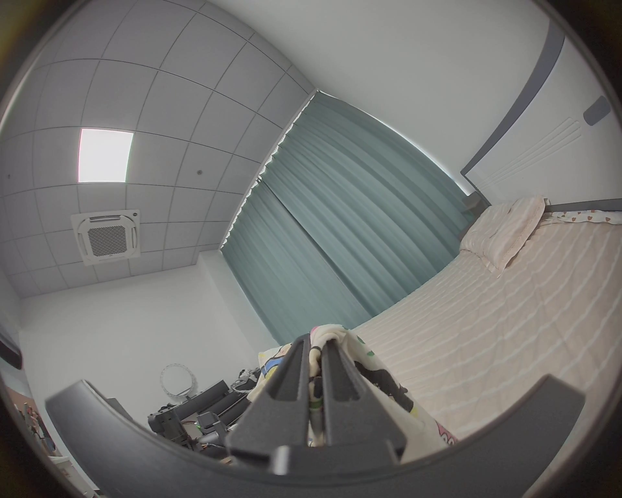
Question: What distance is the spot at [426, 174] from the camera at (cm)? No need to be exact.
Answer: 135 centimetres

Question: How much farther into the scene does the spot at [290, 286] lie than the spot at [197, 117] (cm)? No need to be exact.
Answer: 112 centimetres

Question: what depth is the spot at [285, 325] at
Measure in cm. No need to be exact.
Answer: 252 centimetres

Question: Which is closer to where the photo was taken from, the spot at [409, 209] or the spot at [199, 195]?
Answer: the spot at [409, 209]

Question: Less than 400 centimetres from the camera: is that where the spot at [327, 219] is? (yes/no)
Answer: yes

Question: Not the pixel distance, the real one: how far is the spot at [290, 286] from the spot at [199, 195] (cm)? No need to be exact.
Answer: 182 centimetres

